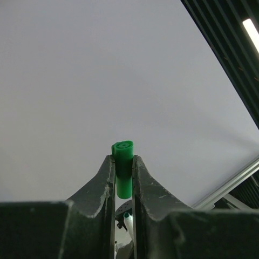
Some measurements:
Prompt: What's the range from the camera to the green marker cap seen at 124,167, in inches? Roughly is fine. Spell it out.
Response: six inches

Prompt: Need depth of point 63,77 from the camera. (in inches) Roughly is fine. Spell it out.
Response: thirty-one inches

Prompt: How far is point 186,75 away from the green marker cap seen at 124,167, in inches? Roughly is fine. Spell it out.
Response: thirty-one inches

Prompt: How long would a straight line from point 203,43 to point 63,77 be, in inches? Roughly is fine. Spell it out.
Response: twenty inches

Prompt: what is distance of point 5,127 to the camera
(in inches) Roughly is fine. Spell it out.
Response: thirty-one inches

